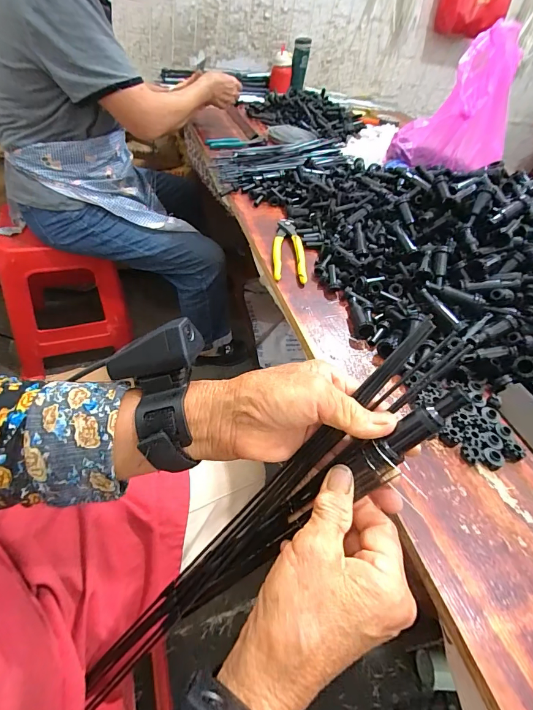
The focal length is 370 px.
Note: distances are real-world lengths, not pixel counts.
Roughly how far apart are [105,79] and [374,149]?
0.722 meters

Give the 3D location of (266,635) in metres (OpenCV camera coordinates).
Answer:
(-0.001, 0.140, 0.205)

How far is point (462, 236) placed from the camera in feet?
1.736

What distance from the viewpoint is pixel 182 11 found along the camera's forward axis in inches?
47.26

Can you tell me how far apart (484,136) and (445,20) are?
1.102 metres

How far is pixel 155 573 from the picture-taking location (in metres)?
0.445

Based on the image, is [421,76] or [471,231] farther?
[421,76]

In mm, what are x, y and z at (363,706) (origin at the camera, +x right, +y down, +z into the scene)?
(191, 697, 838)

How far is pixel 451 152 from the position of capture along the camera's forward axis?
0.755 m

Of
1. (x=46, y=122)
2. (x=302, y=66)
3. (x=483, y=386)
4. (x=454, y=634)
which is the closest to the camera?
(x=454, y=634)

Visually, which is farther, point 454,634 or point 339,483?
point 454,634

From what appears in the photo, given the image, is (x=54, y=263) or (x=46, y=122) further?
(x=54, y=263)

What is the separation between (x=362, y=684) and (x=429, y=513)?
0.753m

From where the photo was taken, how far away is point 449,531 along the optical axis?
0.333 m

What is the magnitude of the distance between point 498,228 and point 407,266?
12.8 centimetres

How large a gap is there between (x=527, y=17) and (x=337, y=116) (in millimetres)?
1178

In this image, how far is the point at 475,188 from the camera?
1.831ft

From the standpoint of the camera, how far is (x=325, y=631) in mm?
204

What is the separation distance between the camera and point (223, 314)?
3.640 ft

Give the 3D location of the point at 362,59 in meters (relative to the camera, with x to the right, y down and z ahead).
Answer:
(0.409, -1.277, 1.482)

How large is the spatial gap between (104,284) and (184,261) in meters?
0.258

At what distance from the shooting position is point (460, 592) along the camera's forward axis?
1.002ft

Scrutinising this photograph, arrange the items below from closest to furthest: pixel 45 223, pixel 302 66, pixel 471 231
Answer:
pixel 471 231
pixel 45 223
pixel 302 66
